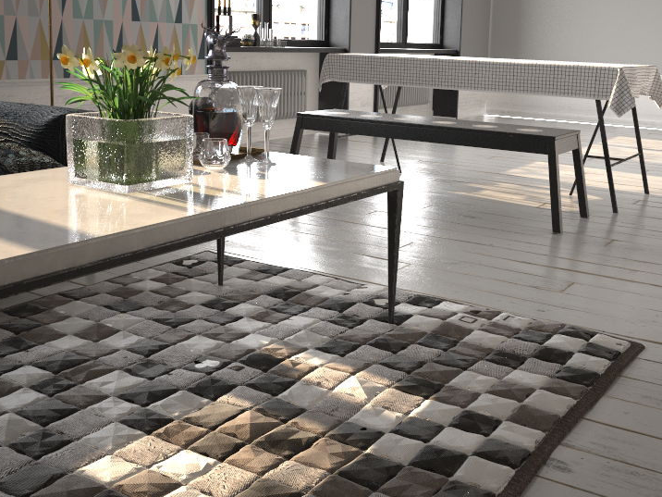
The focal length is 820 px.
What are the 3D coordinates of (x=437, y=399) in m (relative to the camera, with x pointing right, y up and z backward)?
(0.26, -0.37, -2.04)

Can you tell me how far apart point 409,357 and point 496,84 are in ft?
8.63

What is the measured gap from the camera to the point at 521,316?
2.70m

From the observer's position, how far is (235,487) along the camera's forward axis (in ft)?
5.44

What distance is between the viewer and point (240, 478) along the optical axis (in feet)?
5.53

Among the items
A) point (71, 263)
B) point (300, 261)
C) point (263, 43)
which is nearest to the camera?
point (71, 263)

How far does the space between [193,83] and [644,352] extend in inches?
163

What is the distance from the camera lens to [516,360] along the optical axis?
2278 millimetres

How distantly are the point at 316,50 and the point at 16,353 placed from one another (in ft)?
16.5

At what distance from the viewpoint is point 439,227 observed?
12.9 ft

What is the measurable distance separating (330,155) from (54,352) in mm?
2922

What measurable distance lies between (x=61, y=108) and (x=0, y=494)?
1802mm

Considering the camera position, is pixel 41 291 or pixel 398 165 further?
pixel 398 165

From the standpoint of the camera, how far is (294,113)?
712 cm

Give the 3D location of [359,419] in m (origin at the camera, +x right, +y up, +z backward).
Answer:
(0.07, -0.39, -1.94)

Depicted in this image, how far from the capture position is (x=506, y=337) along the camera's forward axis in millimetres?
2437

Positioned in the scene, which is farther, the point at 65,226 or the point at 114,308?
the point at 114,308

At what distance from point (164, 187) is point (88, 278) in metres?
1.13

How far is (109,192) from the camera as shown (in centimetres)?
197

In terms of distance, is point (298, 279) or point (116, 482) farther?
point (298, 279)

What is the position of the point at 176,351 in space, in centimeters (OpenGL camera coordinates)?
(-42, -28, -234)

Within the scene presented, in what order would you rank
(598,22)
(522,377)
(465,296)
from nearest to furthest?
1. (522,377)
2. (465,296)
3. (598,22)

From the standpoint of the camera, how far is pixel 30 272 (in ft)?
4.72
